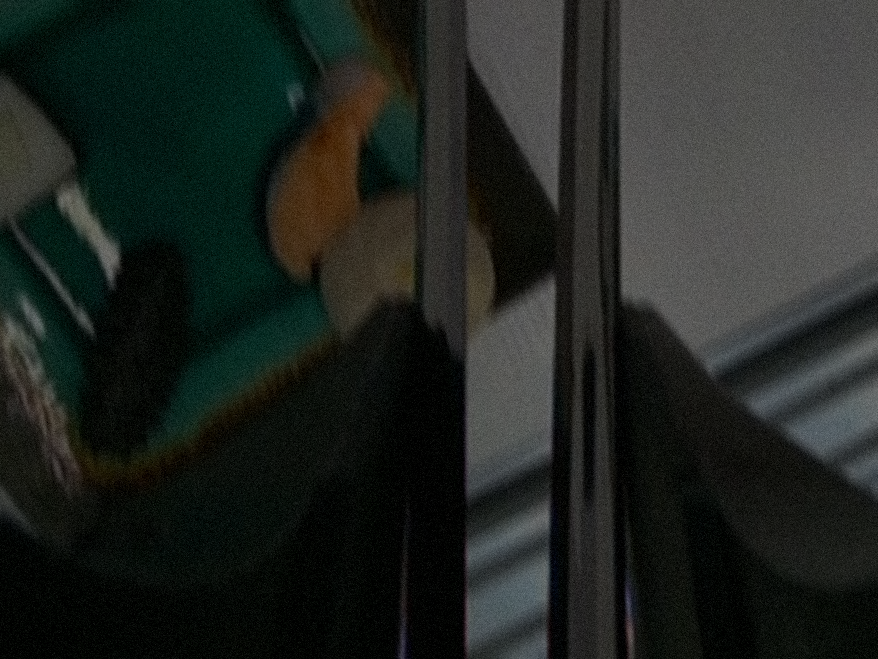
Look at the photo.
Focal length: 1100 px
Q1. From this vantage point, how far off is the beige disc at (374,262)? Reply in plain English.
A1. The depth at the beige disc at (374,262) is 0.358 m.

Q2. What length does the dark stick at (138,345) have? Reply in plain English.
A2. In real life, the dark stick at (138,345) is about 0.074 m long.

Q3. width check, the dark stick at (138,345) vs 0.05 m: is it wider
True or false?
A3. False.

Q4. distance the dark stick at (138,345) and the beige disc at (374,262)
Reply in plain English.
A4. The Euclidean distance from the dark stick at (138,345) to the beige disc at (374,262) measures 0.083 m.

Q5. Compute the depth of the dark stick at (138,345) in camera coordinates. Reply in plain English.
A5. From the look of it, the dark stick at (138,345) is 0.359 m from the camera.

